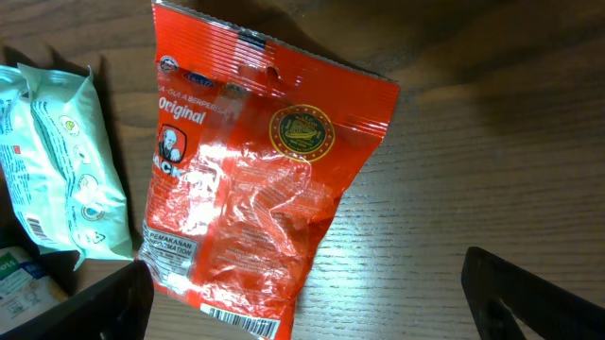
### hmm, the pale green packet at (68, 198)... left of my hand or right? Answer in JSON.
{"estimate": "left"}

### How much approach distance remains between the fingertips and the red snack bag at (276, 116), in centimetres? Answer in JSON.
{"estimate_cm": 6.1}

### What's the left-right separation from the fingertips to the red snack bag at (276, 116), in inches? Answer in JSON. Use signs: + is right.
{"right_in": -0.4}

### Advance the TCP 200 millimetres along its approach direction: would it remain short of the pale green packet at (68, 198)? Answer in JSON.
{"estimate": false}

